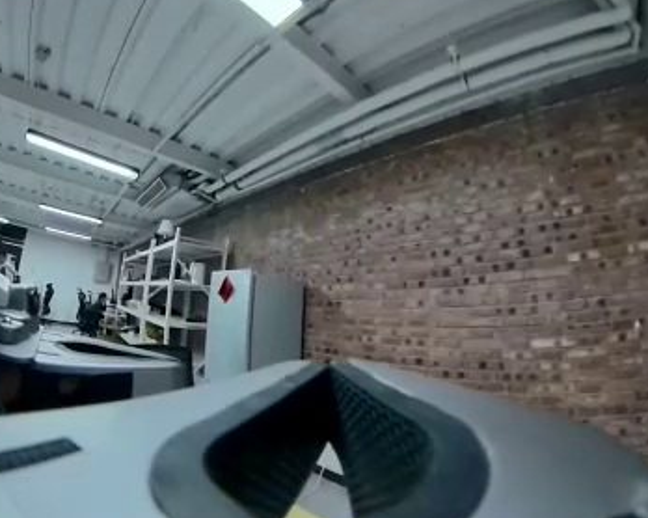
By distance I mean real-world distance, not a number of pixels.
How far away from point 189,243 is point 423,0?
9.015 ft

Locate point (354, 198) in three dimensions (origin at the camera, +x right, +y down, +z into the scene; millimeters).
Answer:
(227, -444, 2027)

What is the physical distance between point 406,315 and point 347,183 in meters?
1.07

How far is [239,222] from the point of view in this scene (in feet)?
9.80

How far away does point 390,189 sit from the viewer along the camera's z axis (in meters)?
1.84

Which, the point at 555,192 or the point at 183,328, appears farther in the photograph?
the point at 183,328

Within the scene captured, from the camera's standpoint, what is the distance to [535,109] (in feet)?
4.07

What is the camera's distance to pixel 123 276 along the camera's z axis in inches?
157.28

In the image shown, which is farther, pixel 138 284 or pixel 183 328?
pixel 183 328

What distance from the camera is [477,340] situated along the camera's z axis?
4.512 ft

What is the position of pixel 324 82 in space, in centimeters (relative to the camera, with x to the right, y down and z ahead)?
(0.0, -109.8, 154.7)

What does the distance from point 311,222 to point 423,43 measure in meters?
1.54

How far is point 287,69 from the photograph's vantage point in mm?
1640

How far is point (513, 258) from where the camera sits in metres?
1.30

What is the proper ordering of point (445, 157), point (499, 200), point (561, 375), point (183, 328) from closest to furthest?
point (561, 375) < point (499, 200) < point (445, 157) < point (183, 328)

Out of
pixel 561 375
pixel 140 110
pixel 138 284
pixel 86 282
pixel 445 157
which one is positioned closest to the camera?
pixel 561 375

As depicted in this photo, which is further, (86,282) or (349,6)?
(86,282)

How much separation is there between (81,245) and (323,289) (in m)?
5.23

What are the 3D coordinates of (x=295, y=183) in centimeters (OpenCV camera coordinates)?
(-26.7, -68.3, 248.8)

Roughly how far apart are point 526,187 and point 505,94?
2.015 ft

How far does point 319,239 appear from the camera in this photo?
2191 millimetres

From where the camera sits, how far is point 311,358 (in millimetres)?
2079

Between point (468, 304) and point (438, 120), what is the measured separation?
119.6 cm
